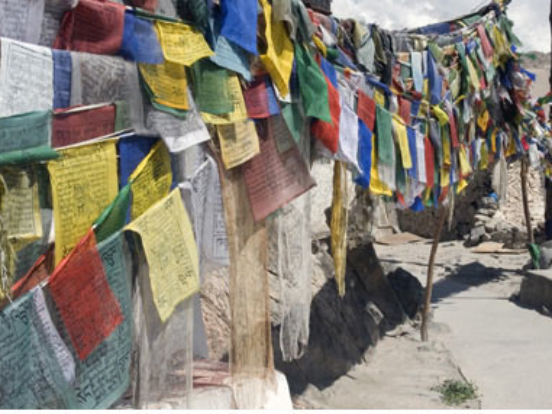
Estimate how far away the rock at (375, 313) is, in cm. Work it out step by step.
Endpoints: (367, 302), (381, 322)
Physical size ≈ 24.1 cm
Size in the image = √((381 - 367)² + (322 - 302)²) = 24 px
Focal length ≈ 620 px
Depth = focal length × physical size / size in the image = 620 × 24.1 / 24 = 622.6 cm
